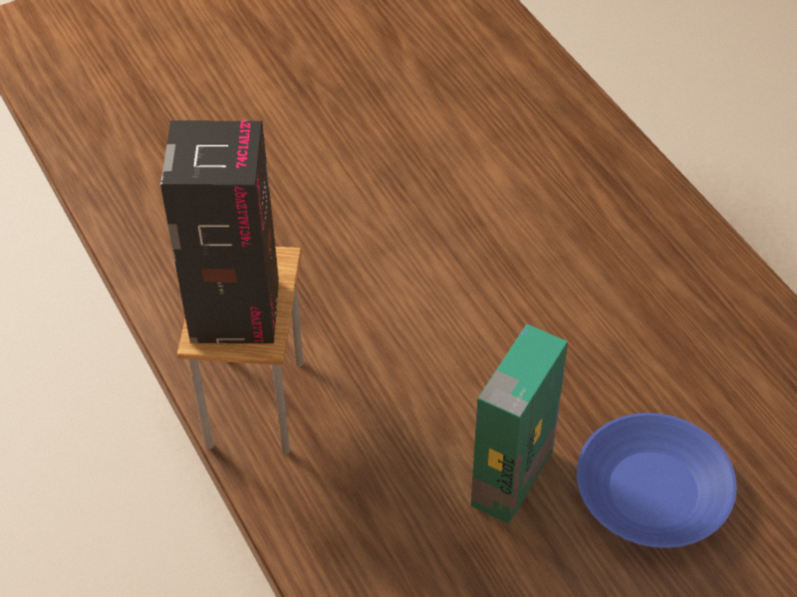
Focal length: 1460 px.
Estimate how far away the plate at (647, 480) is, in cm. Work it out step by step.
True span ≈ 14.6 cm
Opposite edges: (577, 480), (735, 480)
Span in the image = 735 - 577 = 158 px
Depth = focal length · true span / span in the image = 1460 · 14.6 / 158 = 134.9 cm
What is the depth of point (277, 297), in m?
1.303
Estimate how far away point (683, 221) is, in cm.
158.2
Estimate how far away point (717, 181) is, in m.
2.490
